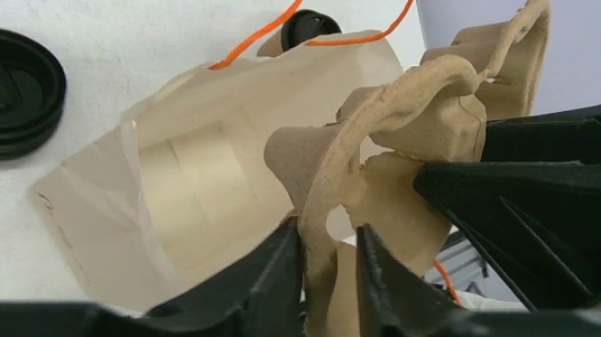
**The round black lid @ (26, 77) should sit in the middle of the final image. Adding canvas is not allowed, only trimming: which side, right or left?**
right

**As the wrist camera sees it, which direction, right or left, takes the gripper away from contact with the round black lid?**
right

